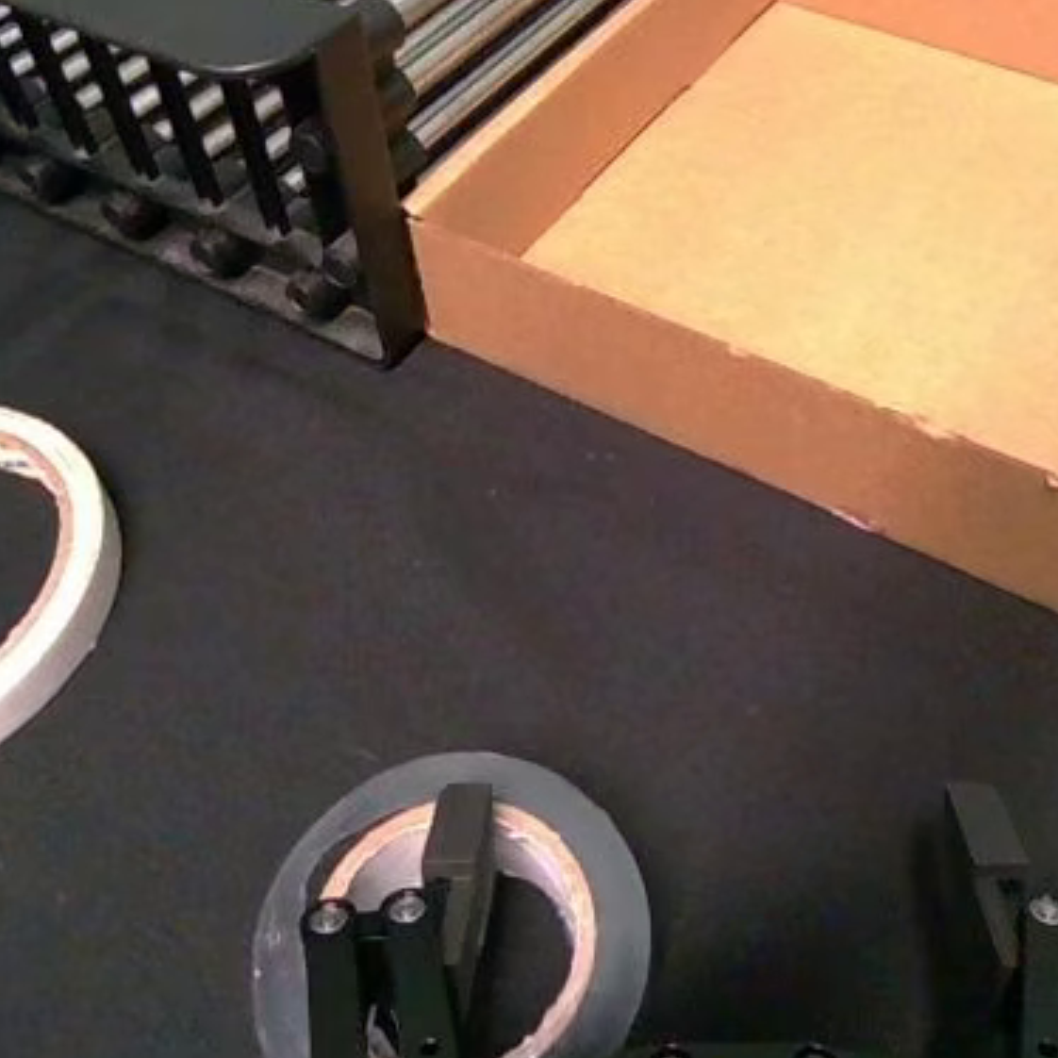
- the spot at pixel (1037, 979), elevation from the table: 56 millimetres.
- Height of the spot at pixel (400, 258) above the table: 29 millimetres.
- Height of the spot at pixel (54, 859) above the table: 0 millimetres.
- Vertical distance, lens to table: 194 millimetres.
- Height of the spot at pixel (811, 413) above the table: 28 millimetres.
